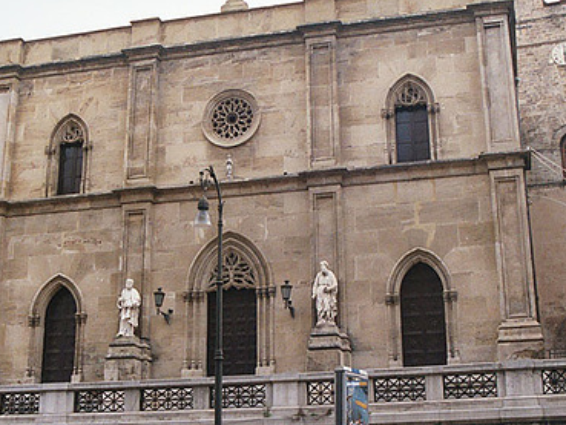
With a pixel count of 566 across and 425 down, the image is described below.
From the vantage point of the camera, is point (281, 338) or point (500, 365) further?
point (281, 338)

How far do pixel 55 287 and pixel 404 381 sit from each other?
12.5 m

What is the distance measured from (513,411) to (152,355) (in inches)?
446

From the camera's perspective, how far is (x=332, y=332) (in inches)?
965

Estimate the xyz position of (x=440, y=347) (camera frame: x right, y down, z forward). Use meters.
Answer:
(4.18, 3.57, 24.90)

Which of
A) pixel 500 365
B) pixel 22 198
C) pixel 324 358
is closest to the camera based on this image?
pixel 500 365

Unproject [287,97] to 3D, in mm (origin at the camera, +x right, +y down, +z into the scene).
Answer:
(137, -3419, 27897)

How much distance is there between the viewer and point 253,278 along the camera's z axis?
87.7ft

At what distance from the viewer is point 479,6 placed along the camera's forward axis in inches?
1048

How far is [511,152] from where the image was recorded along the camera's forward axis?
82.1ft

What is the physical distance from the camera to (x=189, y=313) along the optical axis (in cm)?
2665

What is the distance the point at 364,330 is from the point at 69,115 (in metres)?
11.8

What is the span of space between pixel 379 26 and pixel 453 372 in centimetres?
1196

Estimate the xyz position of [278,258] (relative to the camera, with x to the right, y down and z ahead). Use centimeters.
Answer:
(-13, 129, 2647)

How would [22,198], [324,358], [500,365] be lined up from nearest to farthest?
[500,365] → [324,358] → [22,198]

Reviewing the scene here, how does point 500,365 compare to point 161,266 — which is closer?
point 500,365

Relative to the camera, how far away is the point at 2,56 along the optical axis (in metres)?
31.0

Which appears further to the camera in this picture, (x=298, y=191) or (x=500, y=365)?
(x=298, y=191)

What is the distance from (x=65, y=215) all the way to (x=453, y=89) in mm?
12125

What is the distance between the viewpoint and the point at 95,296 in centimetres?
2752

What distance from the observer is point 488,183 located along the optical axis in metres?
25.3

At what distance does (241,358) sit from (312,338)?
2.67 meters

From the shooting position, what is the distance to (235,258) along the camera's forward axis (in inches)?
1069
